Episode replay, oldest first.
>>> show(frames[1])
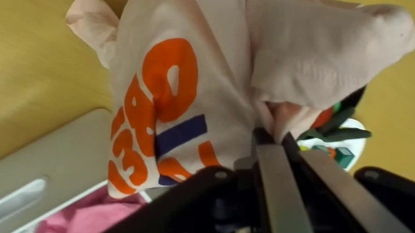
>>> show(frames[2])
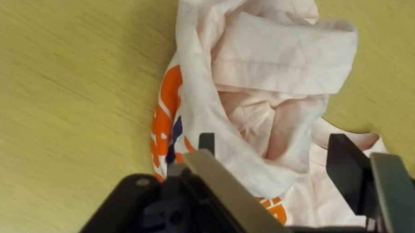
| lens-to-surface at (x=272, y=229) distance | 84 millimeters |
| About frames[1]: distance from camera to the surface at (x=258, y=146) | 139 millimeters |
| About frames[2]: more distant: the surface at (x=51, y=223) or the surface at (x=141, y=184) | The surface at (x=51, y=223) |
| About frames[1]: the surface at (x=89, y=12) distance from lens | 388 millimeters |
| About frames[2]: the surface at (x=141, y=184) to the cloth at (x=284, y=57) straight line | 184 millimeters |
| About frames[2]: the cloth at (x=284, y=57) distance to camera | 260 millimeters |
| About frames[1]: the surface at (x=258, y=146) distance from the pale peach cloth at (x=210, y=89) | 43 millimeters |
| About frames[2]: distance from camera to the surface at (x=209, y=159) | 125 millimeters |
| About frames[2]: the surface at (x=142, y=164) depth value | 299 millimeters |
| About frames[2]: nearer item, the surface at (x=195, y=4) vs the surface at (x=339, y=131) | The surface at (x=195, y=4) |
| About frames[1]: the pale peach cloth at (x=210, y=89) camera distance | 168 millimeters |
